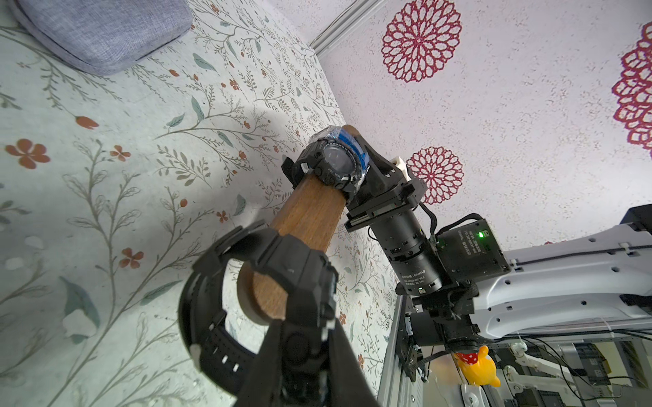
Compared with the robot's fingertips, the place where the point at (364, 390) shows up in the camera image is lower.
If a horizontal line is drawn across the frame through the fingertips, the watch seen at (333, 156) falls above it.
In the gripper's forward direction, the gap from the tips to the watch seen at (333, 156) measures 15 centimetres.
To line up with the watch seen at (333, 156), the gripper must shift right.
